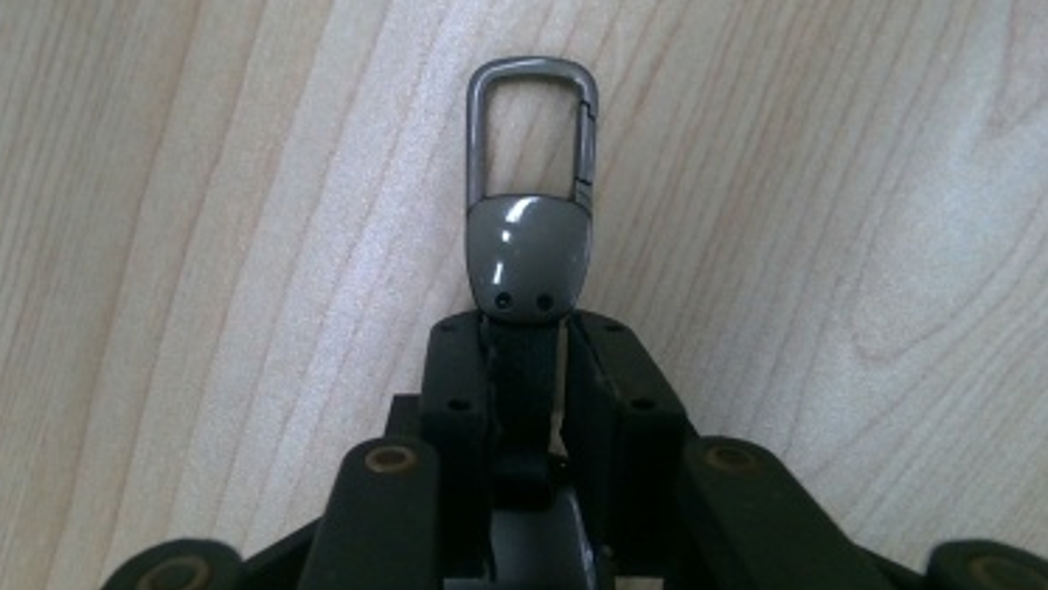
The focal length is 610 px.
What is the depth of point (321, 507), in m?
0.12
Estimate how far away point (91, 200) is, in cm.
11.0
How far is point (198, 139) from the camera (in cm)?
10.6
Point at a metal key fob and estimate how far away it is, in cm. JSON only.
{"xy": [526, 237], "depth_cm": 8.4}
